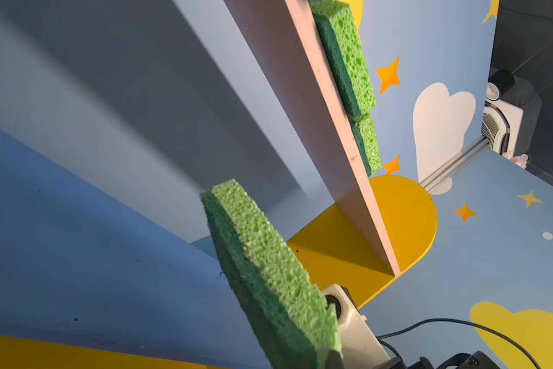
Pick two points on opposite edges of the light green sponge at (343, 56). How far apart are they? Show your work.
True size ≈ 2.2 cm
Edge pixels: (328, 61), (362, 51)
Size in pixels = √((362 − 328)² + (61 − 51)²) = 35 px
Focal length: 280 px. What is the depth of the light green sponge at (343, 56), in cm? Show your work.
Distance = focal length × true size ÷ size in pixels = 280 × 2.2 ÷ 35 = 17.6 cm
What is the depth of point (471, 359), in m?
0.242
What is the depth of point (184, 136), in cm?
46.6
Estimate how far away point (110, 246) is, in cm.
30.1
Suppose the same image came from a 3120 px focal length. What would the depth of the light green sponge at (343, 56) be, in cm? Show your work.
Distance = focal length × true size ÷ size in pixels = 3120 × 2.2 ÷ 35 = 196.1 cm
